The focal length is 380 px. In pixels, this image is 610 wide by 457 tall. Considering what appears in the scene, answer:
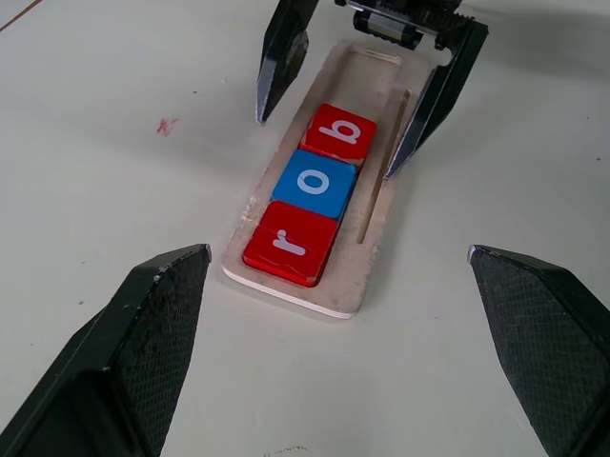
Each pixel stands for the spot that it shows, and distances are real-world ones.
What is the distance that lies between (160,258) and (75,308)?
8.8cm

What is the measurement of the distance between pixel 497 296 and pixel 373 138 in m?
0.119

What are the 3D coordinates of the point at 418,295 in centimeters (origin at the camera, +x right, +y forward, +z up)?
(4.8, 15.9, -2.8)

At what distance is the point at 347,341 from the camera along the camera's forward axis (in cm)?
14.7

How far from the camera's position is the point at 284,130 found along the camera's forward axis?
0.198 m

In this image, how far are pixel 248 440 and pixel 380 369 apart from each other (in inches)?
2.13

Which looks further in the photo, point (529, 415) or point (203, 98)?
point (203, 98)

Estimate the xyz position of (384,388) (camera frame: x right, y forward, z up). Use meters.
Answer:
(0.029, 0.140, -0.060)

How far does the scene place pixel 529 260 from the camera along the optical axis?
82mm

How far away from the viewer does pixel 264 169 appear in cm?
18.5

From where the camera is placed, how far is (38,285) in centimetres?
14.7

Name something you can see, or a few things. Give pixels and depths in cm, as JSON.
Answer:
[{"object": "wooden tray", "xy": [376, 205], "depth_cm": 17.3}]

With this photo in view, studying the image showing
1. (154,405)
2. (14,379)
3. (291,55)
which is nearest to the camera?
(154,405)

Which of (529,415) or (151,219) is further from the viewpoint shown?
(151,219)

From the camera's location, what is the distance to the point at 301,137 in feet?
0.609

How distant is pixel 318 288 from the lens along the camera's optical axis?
14.9cm

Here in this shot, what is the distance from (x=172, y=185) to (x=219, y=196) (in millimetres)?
23

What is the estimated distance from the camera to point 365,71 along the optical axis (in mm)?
221
